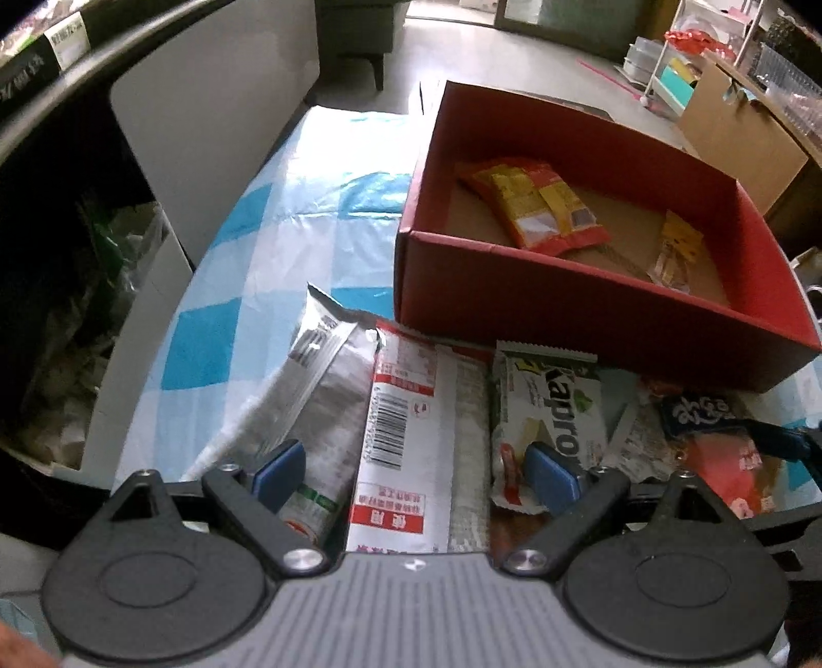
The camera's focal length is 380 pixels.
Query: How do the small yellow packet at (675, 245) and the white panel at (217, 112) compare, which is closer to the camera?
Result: The small yellow packet
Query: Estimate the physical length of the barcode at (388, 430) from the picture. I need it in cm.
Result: 2.9 centimetres
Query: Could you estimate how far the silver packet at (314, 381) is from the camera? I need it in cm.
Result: 15.5 centimetres
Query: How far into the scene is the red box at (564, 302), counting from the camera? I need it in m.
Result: 0.156 metres
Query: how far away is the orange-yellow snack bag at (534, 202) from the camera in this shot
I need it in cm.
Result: 23.4 centimetres
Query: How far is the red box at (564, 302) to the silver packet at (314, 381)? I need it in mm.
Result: 111 millimetres
